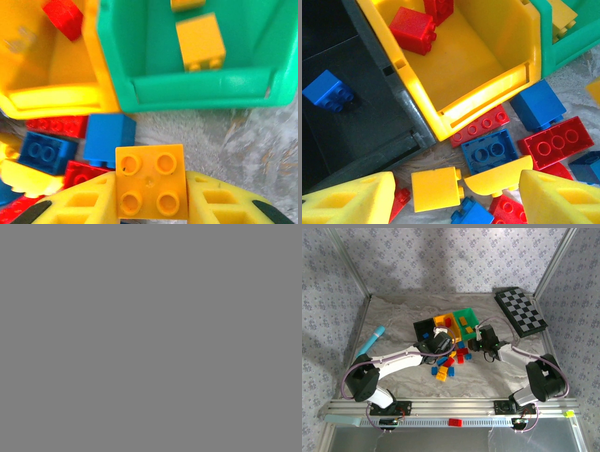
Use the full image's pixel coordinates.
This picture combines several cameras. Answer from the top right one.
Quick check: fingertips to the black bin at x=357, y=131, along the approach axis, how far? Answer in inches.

About 4 inches.

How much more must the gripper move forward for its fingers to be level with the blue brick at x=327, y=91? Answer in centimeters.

9 centimeters ahead.

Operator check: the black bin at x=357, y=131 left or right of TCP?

I'd say left.

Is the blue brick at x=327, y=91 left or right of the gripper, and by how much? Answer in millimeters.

Roughly 122 millimeters to the left.

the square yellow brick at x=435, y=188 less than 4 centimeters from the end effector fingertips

No

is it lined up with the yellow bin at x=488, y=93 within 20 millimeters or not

No

